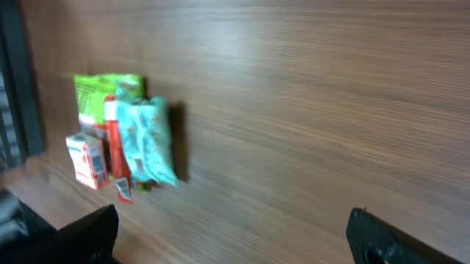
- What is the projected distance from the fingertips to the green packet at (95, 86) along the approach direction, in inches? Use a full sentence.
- The approach-axis offset between the TCP and the green packet at (95, 86) is 10.1 in.
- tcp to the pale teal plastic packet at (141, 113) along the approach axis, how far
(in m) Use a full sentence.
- The axial distance from the jaws to the pale teal plastic packet at (141, 113) is 0.183 m.
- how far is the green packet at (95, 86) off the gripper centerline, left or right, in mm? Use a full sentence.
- The lateral offset of the green packet at (95, 86) from the gripper fingertips is 195 mm to the left.
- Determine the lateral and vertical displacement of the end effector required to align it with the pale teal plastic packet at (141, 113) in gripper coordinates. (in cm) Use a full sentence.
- To line the gripper up with the pale teal plastic packet at (141, 113) in its own frame, it should move 10.6 cm to the left and 2.3 cm down.
